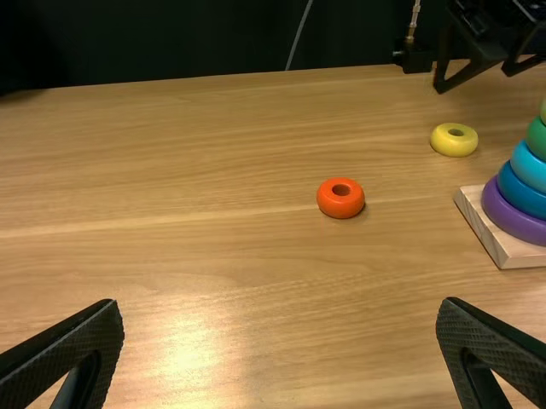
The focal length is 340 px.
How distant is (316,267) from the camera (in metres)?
0.263

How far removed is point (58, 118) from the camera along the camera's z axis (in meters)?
0.478

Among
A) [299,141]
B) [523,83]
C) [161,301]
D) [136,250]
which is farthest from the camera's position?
[523,83]

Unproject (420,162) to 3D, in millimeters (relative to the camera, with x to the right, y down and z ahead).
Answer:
(158, -44, 364)

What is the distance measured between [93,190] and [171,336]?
0.660ft

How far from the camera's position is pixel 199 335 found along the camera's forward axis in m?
0.224

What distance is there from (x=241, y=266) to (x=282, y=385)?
9.6cm

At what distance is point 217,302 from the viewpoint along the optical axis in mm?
243

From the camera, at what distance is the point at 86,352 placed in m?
0.065

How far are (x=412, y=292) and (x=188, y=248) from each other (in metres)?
0.181

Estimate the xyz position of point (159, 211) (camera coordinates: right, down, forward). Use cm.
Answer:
(-11.1, 0.8, 32.0)

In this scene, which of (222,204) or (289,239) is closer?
(289,239)

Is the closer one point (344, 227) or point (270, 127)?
point (344, 227)

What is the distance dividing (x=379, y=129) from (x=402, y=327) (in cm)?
26.8

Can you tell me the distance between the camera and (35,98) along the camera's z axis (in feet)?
1.753

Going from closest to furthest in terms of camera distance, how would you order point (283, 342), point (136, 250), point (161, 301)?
point (283, 342), point (161, 301), point (136, 250)

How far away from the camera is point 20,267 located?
0.273 metres

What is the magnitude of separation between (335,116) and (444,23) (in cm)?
17.8

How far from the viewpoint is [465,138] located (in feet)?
1.180

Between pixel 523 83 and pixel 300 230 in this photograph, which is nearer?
pixel 300 230

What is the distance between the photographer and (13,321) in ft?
0.778

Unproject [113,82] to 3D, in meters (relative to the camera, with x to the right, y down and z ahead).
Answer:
(-0.288, -0.214, 0.585)

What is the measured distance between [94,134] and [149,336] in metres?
0.319
